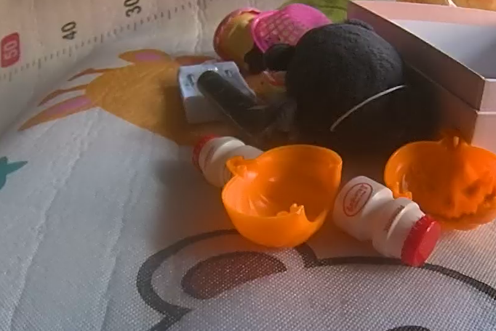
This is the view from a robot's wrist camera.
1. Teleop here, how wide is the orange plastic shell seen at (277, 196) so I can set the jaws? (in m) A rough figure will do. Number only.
0.05
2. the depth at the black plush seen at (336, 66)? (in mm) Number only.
227
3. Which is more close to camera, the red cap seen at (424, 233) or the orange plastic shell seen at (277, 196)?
red cap
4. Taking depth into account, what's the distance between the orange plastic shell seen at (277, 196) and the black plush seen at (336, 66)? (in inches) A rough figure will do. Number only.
3
